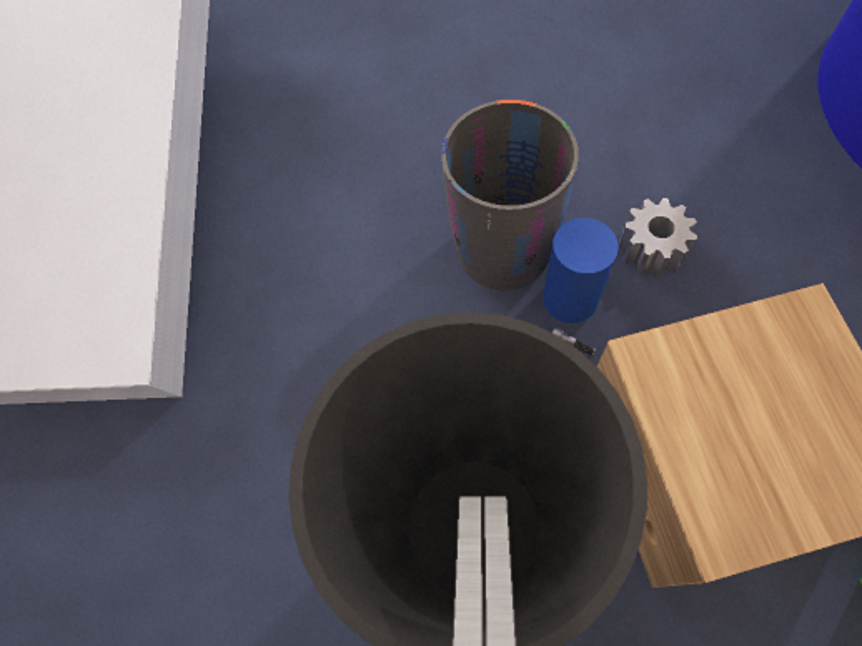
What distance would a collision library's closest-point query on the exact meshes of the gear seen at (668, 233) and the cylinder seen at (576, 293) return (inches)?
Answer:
0.7
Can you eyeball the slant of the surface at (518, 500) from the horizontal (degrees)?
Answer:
1
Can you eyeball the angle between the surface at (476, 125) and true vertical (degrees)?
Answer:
0
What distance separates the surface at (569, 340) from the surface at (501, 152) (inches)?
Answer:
3.3
